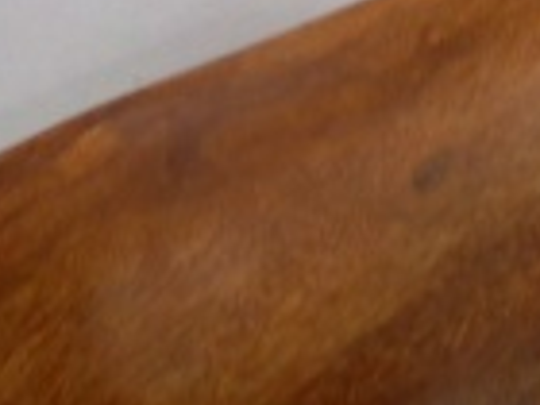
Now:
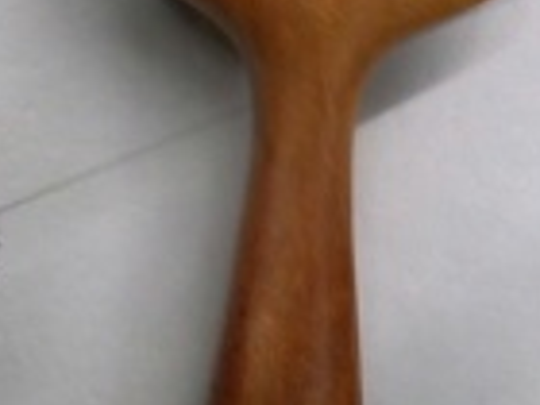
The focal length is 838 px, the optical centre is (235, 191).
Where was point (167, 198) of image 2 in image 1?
out of view
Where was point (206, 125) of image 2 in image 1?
out of view
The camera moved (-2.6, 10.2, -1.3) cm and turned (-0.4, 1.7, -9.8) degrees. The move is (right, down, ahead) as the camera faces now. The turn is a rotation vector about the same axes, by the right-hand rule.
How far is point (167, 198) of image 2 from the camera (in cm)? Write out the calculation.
Match in image 1: out of view, so can't triangulate
Estimated depth ≈ 15.8 cm
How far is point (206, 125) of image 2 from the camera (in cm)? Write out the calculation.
Match in image 1: out of view, so can't triangulate
Estimated depth ≈ 16.3 cm
